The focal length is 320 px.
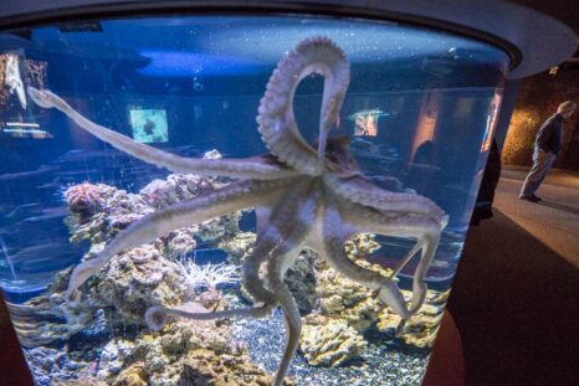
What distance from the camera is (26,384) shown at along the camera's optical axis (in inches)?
60.2

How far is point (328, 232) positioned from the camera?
110 centimetres

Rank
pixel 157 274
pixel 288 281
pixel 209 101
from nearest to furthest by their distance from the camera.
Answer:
pixel 209 101, pixel 157 274, pixel 288 281

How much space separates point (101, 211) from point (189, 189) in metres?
0.60

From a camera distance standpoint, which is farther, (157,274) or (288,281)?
(288,281)

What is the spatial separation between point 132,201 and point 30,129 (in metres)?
0.86

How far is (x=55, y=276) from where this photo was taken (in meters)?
1.54

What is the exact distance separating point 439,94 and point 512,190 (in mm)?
8528

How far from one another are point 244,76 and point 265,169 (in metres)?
0.50

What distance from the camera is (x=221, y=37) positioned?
1.13 metres

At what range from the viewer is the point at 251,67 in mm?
1300

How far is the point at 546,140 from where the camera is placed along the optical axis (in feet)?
22.9

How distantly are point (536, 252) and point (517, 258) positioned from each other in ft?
1.38

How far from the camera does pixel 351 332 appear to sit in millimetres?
1925

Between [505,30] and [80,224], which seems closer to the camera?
[505,30]

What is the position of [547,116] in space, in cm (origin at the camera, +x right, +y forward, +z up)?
(873, 1279, 256)

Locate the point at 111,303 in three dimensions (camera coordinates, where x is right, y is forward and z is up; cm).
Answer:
(-98, 162, -61)

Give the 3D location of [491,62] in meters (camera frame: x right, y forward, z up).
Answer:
(0.77, 1.44, 0.50)

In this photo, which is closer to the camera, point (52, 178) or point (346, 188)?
point (346, 188)

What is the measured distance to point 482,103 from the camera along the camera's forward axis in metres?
1.53

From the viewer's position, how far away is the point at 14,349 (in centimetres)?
179

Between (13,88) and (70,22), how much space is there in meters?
0.45

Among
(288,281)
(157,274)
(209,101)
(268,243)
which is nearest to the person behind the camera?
(268,243)
